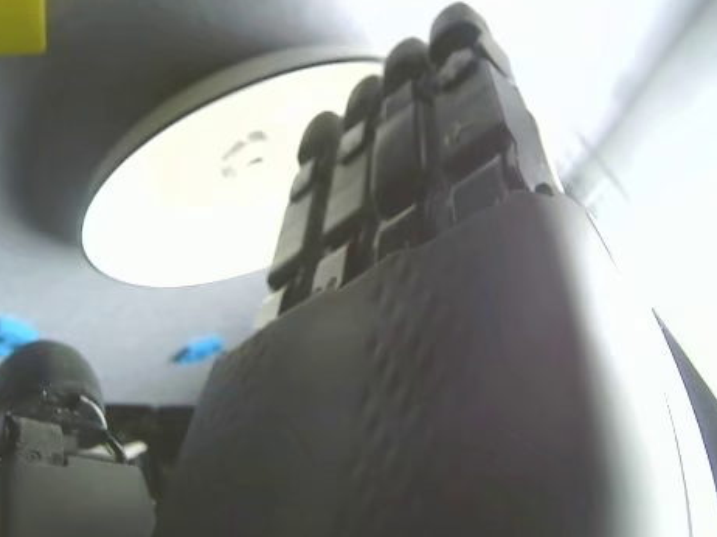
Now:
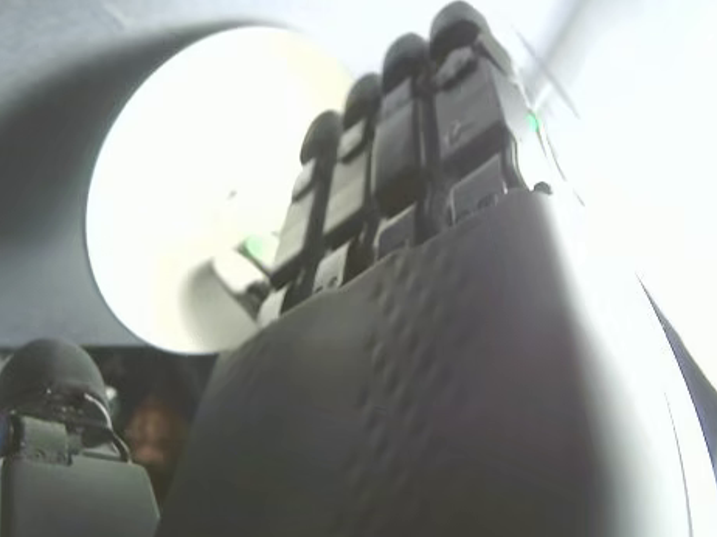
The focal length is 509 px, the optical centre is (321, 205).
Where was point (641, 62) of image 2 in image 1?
[698, 154]
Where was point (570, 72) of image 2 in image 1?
[624, 159]
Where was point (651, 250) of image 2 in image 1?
[712, 341]
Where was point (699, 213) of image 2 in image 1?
out of view
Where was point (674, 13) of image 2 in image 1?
out of view
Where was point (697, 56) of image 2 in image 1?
out of view
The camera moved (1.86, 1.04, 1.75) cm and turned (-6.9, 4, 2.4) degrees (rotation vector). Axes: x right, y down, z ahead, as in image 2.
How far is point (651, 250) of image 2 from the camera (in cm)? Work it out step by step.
In image 1: (712, 341)
Lens distortion: small
Without the rotation = (712, 341) rotated by (6.9, -4, -2.4) degrees = (654, 258)
Shift in y = 258 − 250 = 8 px, too small to triangulate
Depth ≈ 57.6 cm
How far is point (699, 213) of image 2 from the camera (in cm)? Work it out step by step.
In image 1: out of view, so can't triangulate
Depth ≈ 48.2 cm
